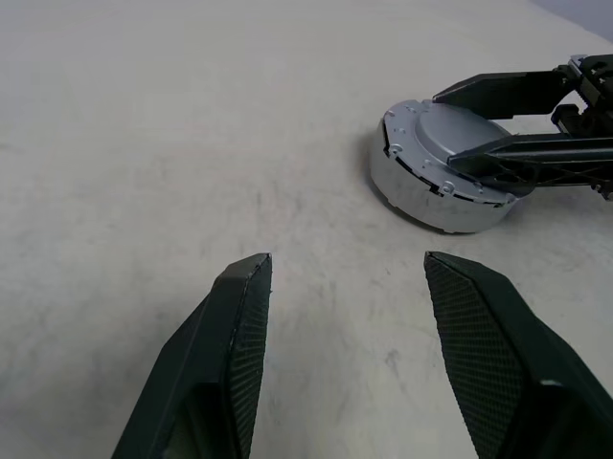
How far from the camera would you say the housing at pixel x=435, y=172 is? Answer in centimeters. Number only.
19.1
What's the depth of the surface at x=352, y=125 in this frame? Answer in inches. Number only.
10.5
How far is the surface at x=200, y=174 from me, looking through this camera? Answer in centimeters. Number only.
20.8
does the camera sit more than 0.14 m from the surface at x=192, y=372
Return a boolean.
False
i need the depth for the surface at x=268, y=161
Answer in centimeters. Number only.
22.7
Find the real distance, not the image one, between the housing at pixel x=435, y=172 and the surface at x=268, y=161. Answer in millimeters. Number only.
95
